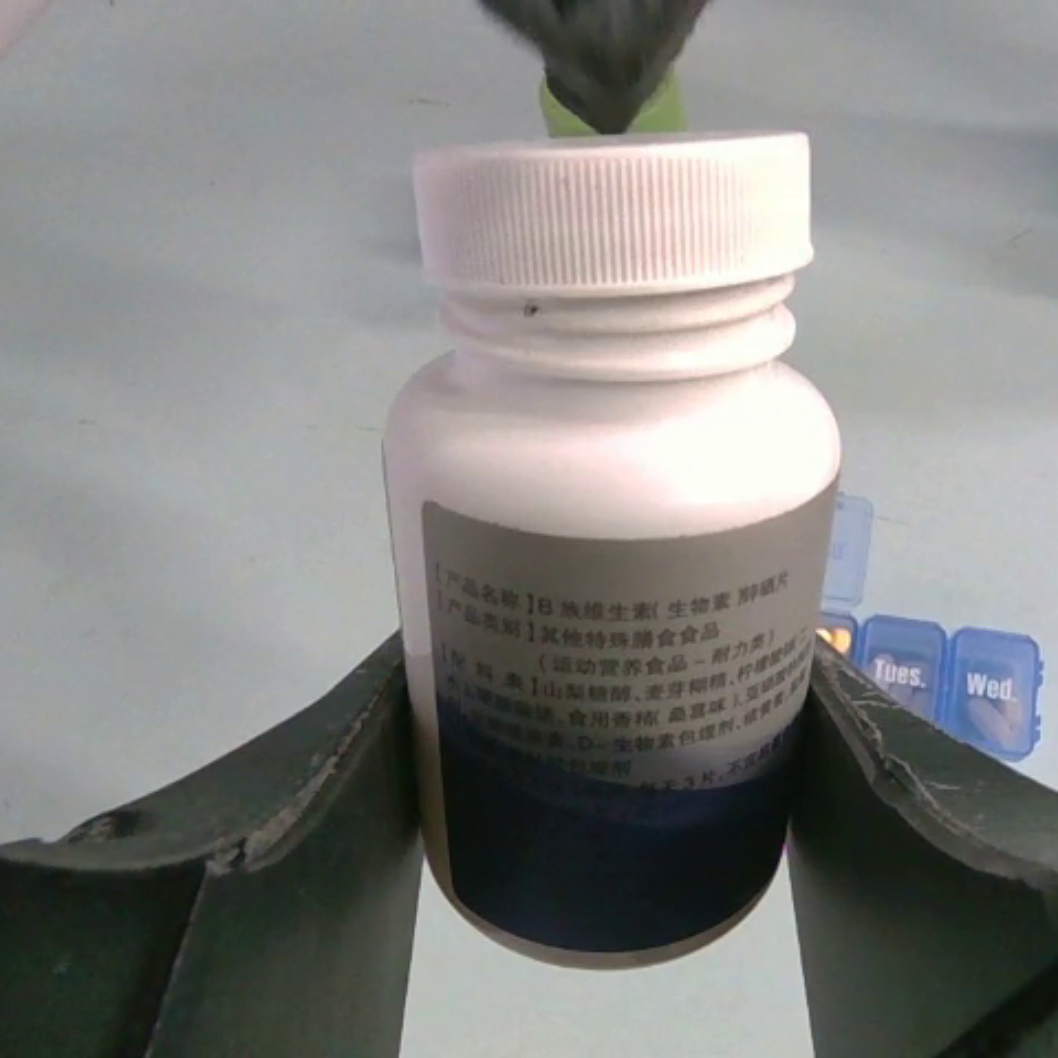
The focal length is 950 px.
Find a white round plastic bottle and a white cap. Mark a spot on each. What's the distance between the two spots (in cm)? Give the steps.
White round plastic bottle: at (611, 450), depth ≈ 8.5 cm
White cap: at (631, 214), depth ≈ 7.9 cm
Offset across the image ≈ 1.9 cm
Depth offset = 8.5 - 7.9 = 0.6 cm
Distance = √(offset across the image² + depth offset²) = √(1.9² + 0.6²) = 2.0 cm
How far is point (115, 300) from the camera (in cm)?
47.9
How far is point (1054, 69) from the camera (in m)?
0.445
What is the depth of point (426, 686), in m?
0.105
